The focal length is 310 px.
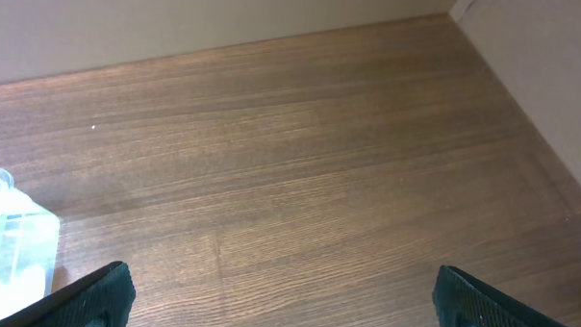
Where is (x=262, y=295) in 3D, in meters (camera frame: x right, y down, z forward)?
(-0.030, 0.141, 0.331)

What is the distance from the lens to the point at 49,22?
0.372 meters

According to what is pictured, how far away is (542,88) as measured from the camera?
45.4cm

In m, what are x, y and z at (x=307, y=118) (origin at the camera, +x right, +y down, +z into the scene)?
(0.023, -0.063, 0.439)

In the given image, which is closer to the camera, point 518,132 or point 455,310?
point 455,310

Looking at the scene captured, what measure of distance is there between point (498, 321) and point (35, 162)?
477 millimetres

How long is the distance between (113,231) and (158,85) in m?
0.214

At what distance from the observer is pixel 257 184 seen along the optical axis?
0.388 metres

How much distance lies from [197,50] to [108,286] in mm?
459

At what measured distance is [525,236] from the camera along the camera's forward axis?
0.388 meters

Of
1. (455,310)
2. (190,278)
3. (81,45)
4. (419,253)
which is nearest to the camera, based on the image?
(455,310)

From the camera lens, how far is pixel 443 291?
9.1 cm

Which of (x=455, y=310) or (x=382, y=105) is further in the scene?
(x=382, y=105)

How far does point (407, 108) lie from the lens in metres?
0.464

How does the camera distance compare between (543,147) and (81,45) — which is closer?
(81,45)

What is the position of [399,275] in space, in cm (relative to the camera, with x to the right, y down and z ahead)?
(12.3, 12.6, 35.3)

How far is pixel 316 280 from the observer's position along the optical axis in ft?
1.123

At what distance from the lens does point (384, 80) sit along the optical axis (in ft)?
1.590

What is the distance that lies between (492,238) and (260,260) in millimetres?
283

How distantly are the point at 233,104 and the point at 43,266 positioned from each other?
11.36 inches

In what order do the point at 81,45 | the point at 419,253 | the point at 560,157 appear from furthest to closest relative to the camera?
the point at 560,157 → the point at 81,45 → the point at 419,253

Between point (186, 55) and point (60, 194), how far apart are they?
0.259 metres

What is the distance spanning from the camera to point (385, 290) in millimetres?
344
